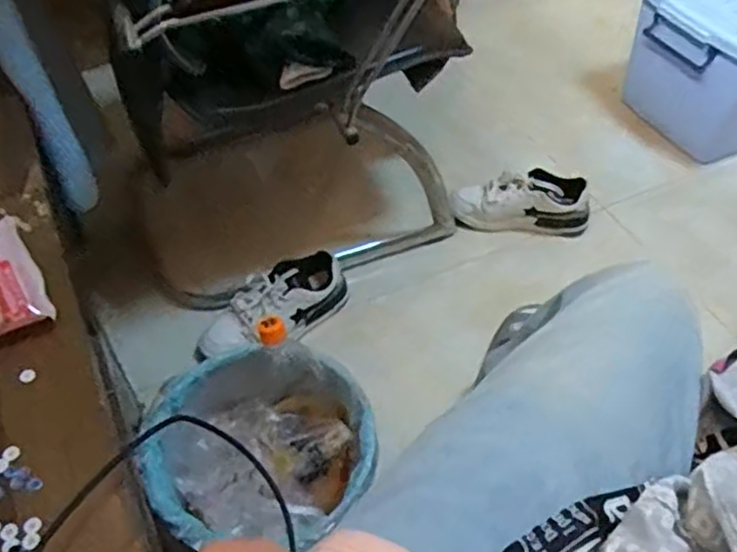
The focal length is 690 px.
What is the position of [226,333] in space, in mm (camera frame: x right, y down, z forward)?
(-228, 92, 1105)

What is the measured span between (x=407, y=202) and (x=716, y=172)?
68.1 cm

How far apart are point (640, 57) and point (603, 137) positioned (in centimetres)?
18.2

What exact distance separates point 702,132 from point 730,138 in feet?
0.19

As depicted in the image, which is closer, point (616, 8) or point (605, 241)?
point (605, 241)

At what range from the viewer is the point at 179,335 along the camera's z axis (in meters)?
1.13

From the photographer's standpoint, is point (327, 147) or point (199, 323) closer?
point (199, 323)

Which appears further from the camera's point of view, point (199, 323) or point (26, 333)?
point (199, 323)

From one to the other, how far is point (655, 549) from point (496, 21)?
187.1cm

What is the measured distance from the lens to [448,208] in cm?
129.4

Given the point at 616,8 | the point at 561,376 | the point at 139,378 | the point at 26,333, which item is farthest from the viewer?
the point at 616,8

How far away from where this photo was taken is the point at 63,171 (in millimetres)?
880

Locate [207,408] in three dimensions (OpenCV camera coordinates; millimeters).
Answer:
(-181, 149, 772)

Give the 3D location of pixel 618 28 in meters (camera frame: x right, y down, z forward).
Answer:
(0.741, -0.736, 2.037)

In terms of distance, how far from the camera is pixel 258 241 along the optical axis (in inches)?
62.12

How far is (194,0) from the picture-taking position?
0.73m

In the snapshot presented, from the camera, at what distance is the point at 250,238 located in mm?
1562

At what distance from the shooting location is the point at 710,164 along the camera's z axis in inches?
57.92

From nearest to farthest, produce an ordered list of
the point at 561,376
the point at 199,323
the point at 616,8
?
the point at 561,376 < the point at 199,323 < the point at 616,8

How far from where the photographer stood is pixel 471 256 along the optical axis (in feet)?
4.34

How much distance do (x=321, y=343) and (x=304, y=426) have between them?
0.46m

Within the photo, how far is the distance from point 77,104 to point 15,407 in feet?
2.04

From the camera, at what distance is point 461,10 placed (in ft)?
6.44
